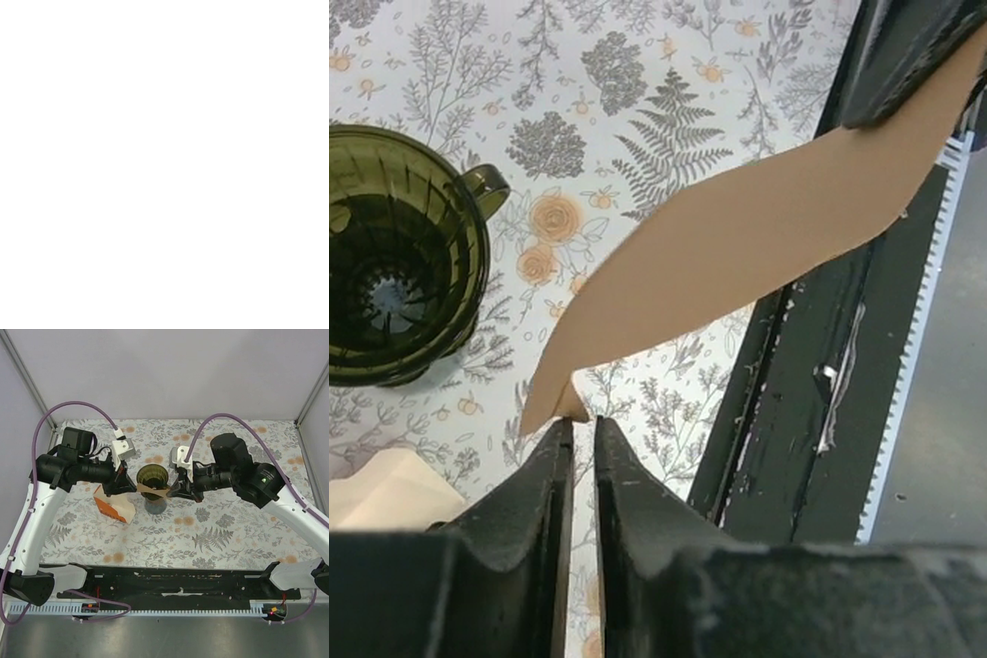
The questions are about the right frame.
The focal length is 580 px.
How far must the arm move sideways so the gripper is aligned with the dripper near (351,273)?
left: 11.6 cm
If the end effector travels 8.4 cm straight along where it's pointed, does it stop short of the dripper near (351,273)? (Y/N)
Y
